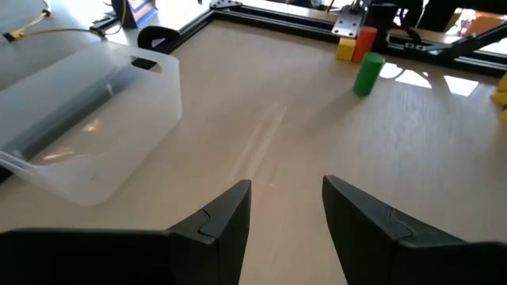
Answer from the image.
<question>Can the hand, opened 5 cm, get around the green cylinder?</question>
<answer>yep</answer>
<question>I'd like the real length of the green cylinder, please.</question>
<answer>It's 6.9 cm long.</answer>
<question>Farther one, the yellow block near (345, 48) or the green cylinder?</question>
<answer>The yellow block, by depth.</answer>
